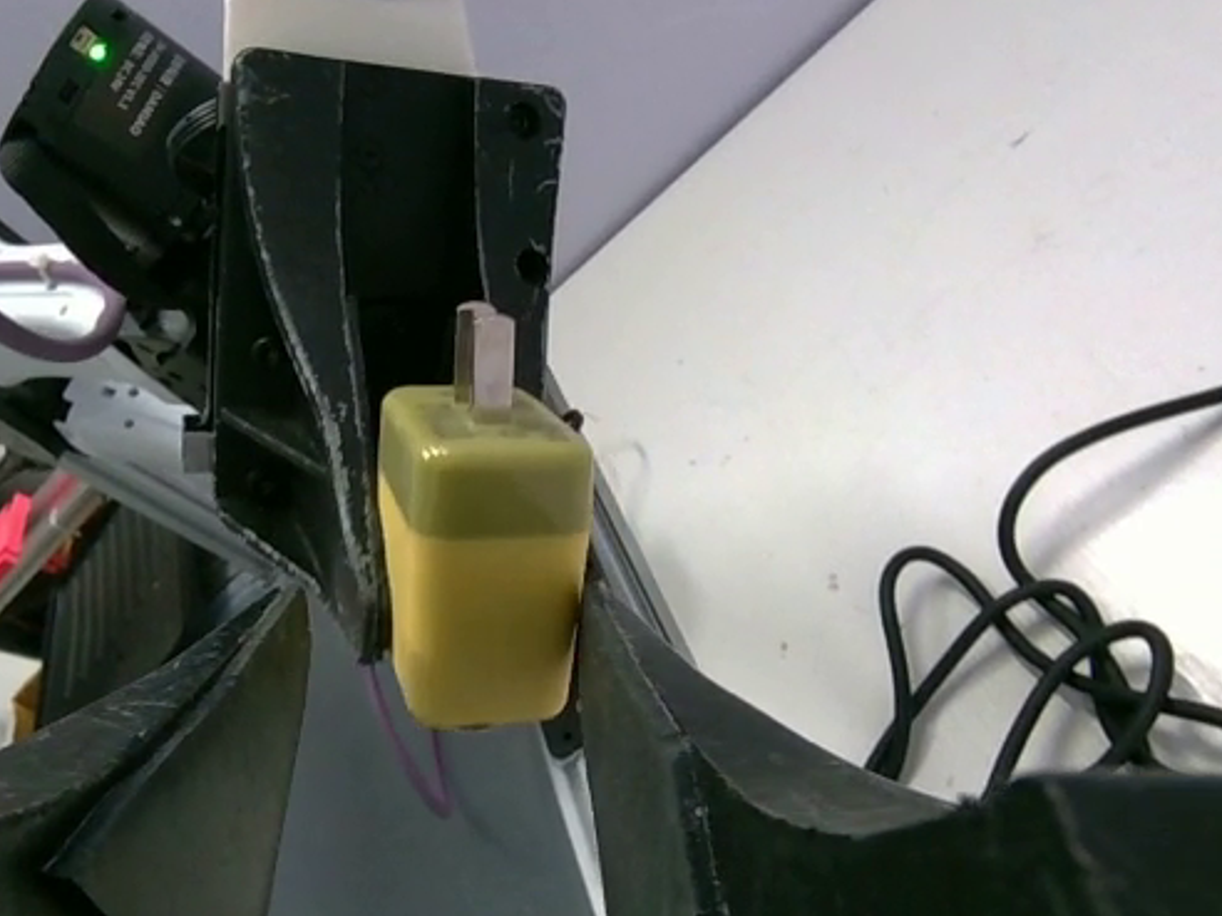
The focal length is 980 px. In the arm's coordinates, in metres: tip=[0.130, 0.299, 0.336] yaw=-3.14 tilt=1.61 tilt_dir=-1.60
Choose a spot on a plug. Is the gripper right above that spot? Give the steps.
Plug: at (488, 554)
Going straight down, the gripper lands at: (440, 609)
Gap right in the image ≈ 0.014 m
Gap up in the image ≈ 0.001 m
Image right, in the arm's axes = (cos(yaw), sin(yaw)) = (cos(-3.14), sin(-3.14)) = (-1.000, -0.002)
Image up, in the arm's axes = (-sin(yaw), cos(yaw)) = (0.002, -1.000)
Move = gap right · image right + gap up · image up = 0.014 · (-1.000, -0.002) + 0.001 · (0.002, -1.000) = (-0.014, -0.001) m
Target = tip + move = (0.130, 0.299) + (-0.014, -0.001) = (0.116, 0.298) m
Length of the move = √((-0.014)² + (-0.001)²) = 0.014 m
Lined up (within 0.02 m)? 0.014 < 0.02, so yes
